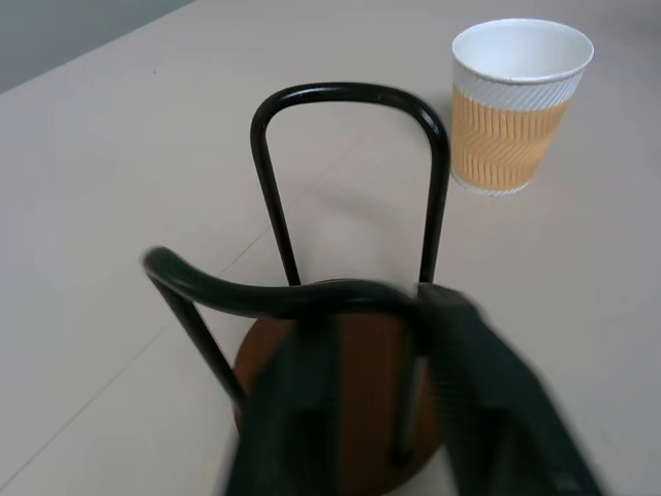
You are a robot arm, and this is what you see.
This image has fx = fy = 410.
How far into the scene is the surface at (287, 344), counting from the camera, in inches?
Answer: About 2.8 in
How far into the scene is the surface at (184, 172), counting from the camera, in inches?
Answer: About 12.2 in
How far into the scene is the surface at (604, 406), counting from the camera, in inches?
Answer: About 7.1 in
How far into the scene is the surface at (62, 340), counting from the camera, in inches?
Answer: About 8.9 in
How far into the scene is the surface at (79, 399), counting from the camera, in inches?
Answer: About 8.0 in
